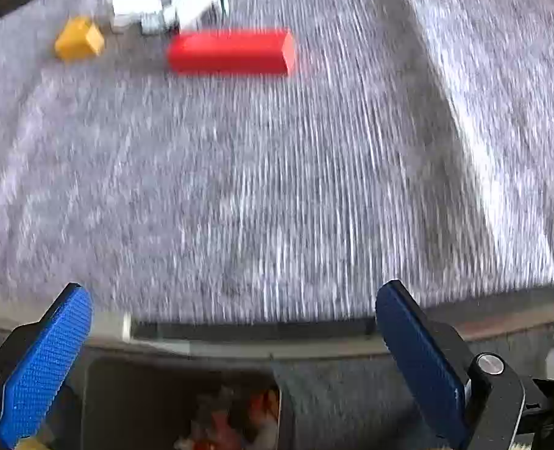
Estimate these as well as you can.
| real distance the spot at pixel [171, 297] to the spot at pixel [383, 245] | 9.9 cm |
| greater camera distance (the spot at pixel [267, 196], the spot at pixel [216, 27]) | the spot at pixel [216, 27] |
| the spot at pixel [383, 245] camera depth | 16.1 cm |
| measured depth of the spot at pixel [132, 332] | 17.0 cm |
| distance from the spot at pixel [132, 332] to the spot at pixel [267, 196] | 9.4 cm |
